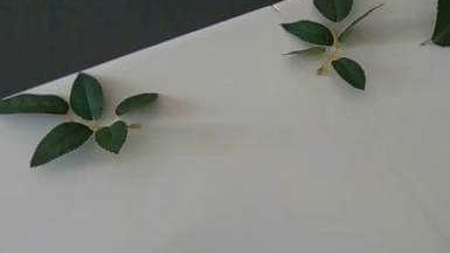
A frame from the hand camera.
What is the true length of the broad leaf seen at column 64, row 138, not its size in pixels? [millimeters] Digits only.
48

